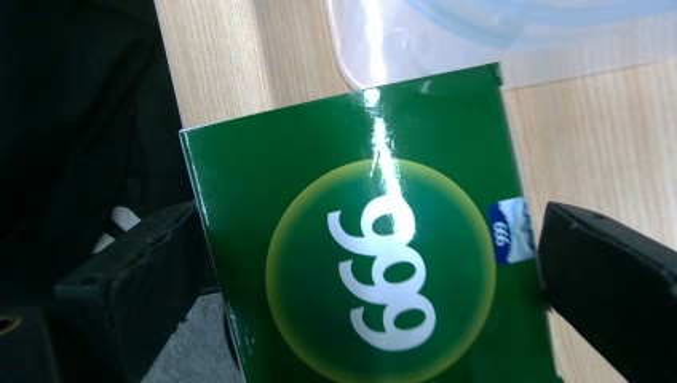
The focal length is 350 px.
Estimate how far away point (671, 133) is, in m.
0.172
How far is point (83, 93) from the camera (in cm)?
18.4
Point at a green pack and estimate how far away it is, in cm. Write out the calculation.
Location: (358, 193)
Edges: (222, 285), (527, 221)
Size in pixels = sqrt((527 - 222)^2 + (285 - 221)^2) = 312 px
True size: about 7.4 cm
Distance from the camera = focal length * true size / size in pixels = 350 * 7.4 / 312 = 8.3 cm
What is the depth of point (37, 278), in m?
0.249
